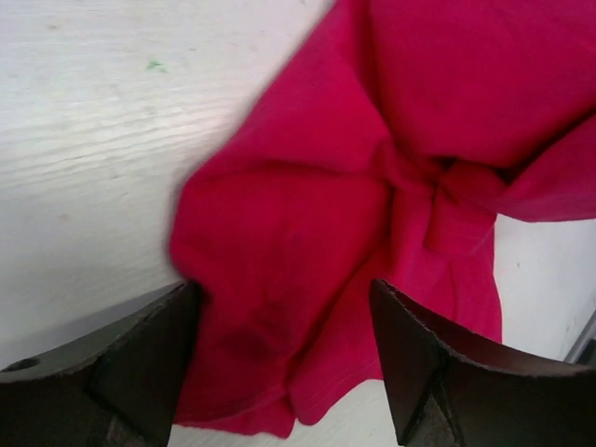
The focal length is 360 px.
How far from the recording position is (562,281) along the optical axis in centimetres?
41.0

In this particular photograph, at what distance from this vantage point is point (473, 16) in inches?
5.82

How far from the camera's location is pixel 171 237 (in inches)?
5.62

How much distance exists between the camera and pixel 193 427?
0.154 metres

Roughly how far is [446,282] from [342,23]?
0.532 ft

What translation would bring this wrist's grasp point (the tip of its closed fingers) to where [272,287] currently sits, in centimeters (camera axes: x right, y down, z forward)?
(-0.6, 0.3, 1.7)

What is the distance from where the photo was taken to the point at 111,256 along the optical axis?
133mm

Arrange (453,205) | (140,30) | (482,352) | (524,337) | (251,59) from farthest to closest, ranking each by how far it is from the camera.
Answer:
(524,337), (453,205), (251,59), (140,30), (482,352)

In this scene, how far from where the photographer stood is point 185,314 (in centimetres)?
13.3

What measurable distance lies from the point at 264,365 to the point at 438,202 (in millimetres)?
128

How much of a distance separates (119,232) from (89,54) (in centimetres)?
6.4

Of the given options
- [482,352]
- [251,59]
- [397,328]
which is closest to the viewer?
[482,352]

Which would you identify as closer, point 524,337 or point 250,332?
point 250,332

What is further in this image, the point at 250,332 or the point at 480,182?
the point at 480,182

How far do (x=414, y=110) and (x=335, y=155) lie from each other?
45 mm

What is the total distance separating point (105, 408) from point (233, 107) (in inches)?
4.90

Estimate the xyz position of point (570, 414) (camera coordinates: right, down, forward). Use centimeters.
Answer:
(3.4, 2.4, 4.6)

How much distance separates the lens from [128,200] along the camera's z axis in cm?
13.6

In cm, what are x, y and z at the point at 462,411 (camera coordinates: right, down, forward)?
(3.0, 3.5, 6.9)

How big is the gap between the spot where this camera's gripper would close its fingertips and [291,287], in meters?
0.023

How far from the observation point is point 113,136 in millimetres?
132

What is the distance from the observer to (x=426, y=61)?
0.162 meters

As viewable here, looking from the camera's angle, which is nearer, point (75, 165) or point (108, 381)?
point (108, 381)

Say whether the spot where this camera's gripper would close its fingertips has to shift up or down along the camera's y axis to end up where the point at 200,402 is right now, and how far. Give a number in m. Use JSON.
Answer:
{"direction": "down", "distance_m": 0.048}

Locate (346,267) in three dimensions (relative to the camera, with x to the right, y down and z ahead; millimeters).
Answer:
(22, 21, 188)

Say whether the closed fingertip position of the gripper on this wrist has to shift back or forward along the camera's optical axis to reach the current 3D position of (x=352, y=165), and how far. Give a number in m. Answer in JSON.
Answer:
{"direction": "forward", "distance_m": 0.030}

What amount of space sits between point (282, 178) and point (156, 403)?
10.1cm
